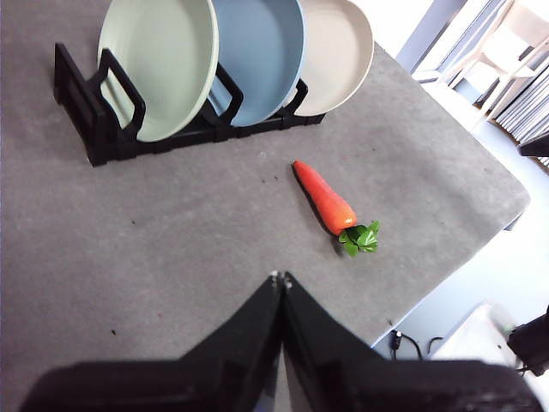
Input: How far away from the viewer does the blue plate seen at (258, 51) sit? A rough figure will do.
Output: 0.54 metres
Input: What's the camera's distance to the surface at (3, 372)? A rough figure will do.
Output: 0.30 metres
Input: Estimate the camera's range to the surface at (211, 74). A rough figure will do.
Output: 0.41 metres
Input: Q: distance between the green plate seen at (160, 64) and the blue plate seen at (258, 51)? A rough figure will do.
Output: 0.14 metres
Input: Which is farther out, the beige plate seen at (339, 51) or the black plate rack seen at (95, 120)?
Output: the beige plate
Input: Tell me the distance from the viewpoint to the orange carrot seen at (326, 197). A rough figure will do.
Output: 0.55 metres
